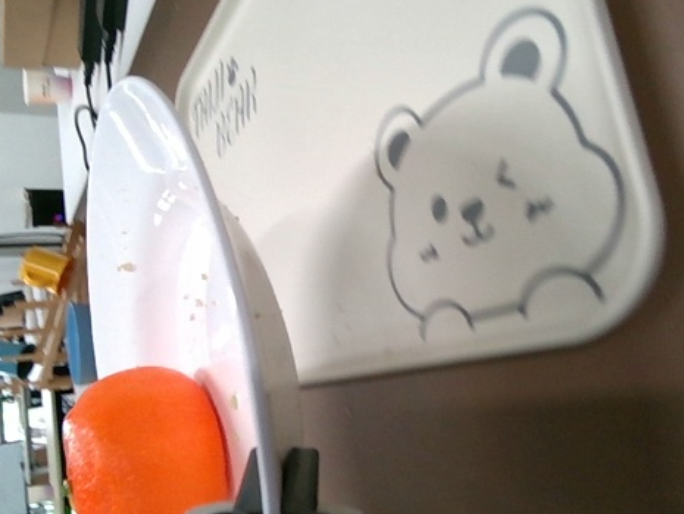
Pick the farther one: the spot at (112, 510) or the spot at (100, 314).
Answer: spot at (100, 314)
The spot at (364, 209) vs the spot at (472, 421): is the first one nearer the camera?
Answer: nope
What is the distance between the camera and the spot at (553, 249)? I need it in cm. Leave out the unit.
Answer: 18.8
